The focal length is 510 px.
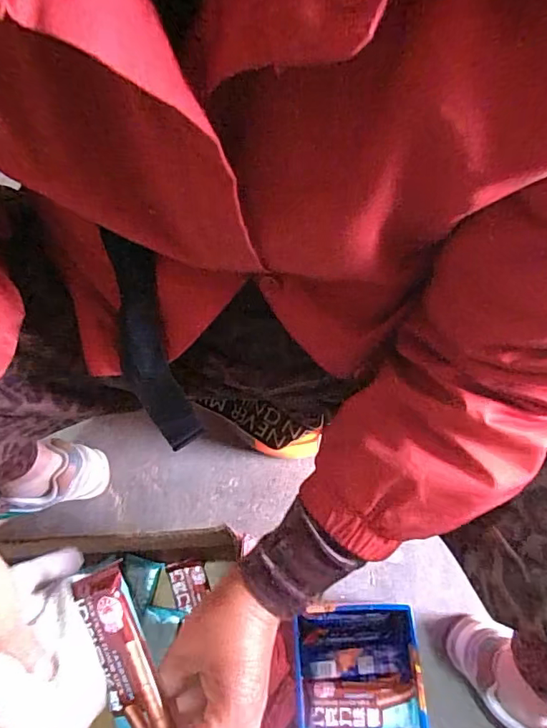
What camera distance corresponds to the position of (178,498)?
2.237 feet

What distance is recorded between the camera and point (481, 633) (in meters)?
0.558

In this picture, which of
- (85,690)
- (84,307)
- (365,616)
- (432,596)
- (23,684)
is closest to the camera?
(23,684)

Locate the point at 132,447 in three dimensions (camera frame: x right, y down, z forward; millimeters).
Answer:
(-200, 120, 711)

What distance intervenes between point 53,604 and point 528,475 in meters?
0.297

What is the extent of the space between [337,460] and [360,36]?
0.226 meters

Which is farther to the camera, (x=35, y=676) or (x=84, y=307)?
(x=84, y=307)

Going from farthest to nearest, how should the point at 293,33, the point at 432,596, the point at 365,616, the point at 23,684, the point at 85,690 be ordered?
the point at 432,596, the point at 365,616, the point at 85,690, the point at 23,684, the point at 293,33

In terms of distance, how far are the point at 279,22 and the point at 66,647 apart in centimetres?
32.9

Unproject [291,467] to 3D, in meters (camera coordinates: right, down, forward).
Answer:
(0.025, 0.146, 0.696)

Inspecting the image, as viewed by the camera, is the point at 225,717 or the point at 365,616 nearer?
the point at 225,717

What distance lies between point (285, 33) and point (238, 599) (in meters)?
0.278

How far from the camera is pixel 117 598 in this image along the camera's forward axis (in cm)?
30.3

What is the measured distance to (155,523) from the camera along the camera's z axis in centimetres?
66.5

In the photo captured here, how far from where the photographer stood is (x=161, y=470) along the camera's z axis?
2.292 ft

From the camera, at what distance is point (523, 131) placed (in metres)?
0.143

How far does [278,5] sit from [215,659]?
1.002 feet

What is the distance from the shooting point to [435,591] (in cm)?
61.5

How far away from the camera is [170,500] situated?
0.680m

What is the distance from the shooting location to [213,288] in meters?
0.298

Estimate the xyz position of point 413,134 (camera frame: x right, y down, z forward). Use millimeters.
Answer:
(39, -63, 150)

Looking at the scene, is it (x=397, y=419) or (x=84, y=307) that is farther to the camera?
(x=84, y=307)

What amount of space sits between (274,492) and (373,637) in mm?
219
